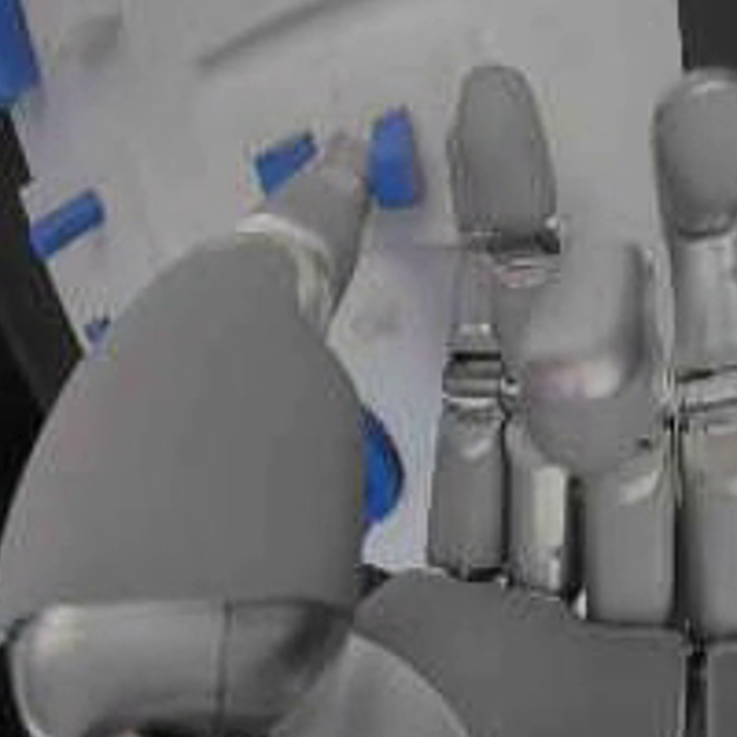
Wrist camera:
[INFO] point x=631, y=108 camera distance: 10.6 cm
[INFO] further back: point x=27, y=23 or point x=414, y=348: point x=27, y=23
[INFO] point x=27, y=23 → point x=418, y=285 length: 26.1 cm
